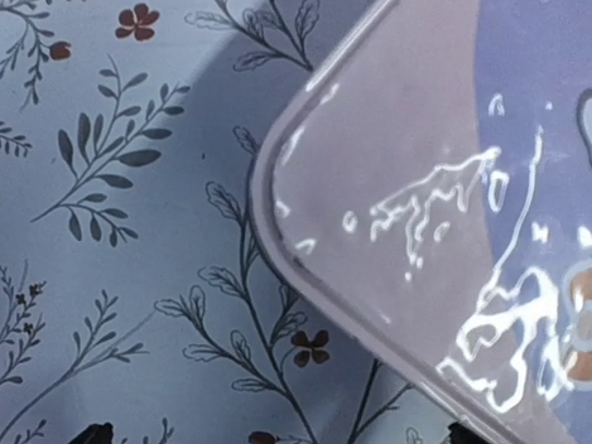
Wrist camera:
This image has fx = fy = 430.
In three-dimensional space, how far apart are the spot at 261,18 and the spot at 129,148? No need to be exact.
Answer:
6 centimeters
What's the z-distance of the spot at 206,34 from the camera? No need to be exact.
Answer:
13 centimeters
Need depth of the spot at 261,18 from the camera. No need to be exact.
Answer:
13 centimeters
